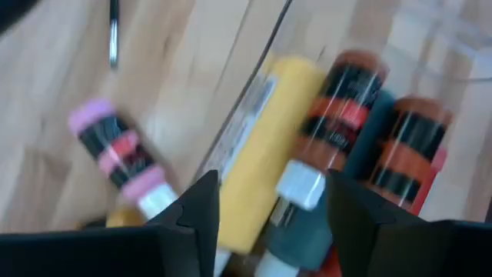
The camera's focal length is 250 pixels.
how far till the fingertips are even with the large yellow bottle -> 5.8 centimeters.
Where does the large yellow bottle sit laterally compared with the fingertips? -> Left 0.1 centimeters.
